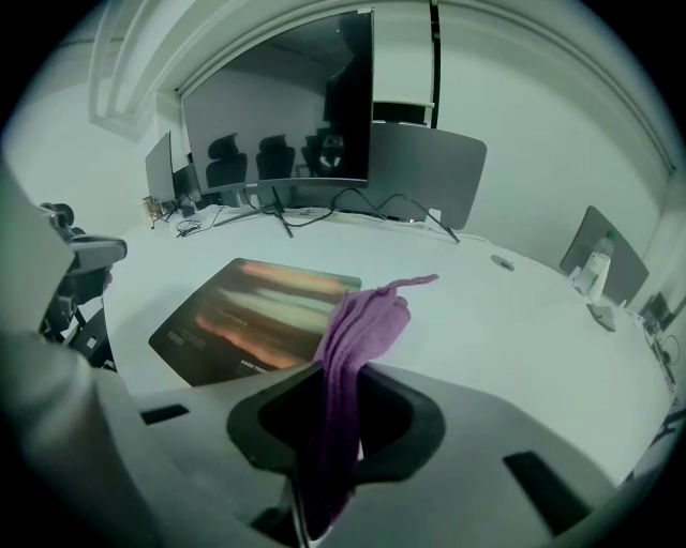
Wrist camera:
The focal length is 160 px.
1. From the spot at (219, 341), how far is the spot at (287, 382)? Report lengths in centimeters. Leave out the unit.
12.8
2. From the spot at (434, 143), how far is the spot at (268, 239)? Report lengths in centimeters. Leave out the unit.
44.0
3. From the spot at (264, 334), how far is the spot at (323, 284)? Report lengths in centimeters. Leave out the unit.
9.9
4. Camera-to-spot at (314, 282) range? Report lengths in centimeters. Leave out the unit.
22.2
